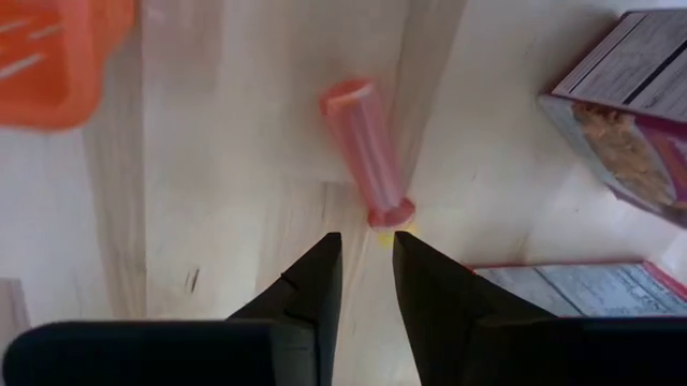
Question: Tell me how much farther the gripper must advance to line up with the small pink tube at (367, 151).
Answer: 3.1 centimetres

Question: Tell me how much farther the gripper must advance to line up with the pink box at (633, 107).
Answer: 1.1 centimetres

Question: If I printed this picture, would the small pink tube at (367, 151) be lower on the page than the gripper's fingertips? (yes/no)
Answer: No

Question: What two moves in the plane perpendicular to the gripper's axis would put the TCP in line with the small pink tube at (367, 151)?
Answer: Left: 0.1 centimetres, up: 2.3 centimetres

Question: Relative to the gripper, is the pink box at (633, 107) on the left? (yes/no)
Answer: No

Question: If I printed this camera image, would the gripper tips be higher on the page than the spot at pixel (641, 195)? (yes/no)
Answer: No

